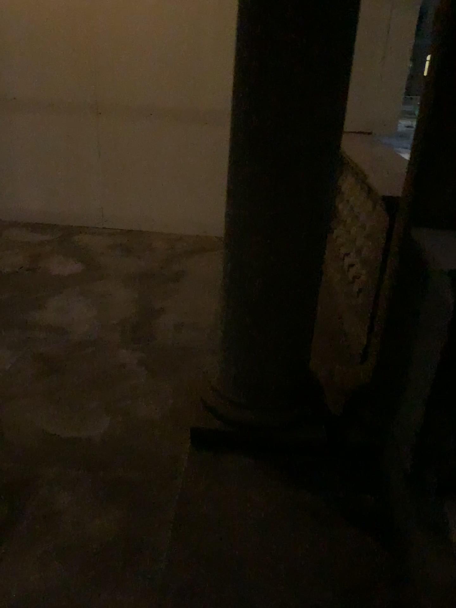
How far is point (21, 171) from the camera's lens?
15.5ft

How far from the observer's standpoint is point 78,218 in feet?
16.0

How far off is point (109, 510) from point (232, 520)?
0.44 metres

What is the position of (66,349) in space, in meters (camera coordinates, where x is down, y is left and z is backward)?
(0.29, 0.90, -2.81)

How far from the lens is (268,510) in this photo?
184 centimetres

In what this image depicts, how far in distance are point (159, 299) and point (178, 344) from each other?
652 millimetres

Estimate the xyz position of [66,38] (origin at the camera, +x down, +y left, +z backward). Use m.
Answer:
(-2.18, 1.35, -4.24)

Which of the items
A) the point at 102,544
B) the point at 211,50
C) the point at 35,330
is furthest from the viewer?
the point at 211,50

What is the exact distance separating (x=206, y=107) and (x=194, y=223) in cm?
105

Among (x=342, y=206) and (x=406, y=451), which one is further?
(x=342, y=206)

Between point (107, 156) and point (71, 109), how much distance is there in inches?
19.5

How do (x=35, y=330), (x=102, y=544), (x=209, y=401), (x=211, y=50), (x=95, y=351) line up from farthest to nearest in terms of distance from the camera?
(x=211, y=50) > (x=35, y=330) > (x=95, y=351) > (x=209, y=401) > (x=102, y=544)

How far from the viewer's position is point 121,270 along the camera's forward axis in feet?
12.9

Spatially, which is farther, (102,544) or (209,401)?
(209,401)

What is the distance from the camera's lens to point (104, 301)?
11.2 feet

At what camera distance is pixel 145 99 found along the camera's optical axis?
172 inches

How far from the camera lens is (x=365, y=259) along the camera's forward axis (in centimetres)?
343

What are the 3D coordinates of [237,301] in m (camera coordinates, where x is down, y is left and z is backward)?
(0.02, -0.04, -1.99)

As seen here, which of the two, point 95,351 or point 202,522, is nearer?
point 202,522

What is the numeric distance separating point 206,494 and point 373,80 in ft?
11.7

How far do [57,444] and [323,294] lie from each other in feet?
6.24

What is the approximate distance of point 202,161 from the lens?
179 inches

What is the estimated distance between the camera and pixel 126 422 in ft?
7.40
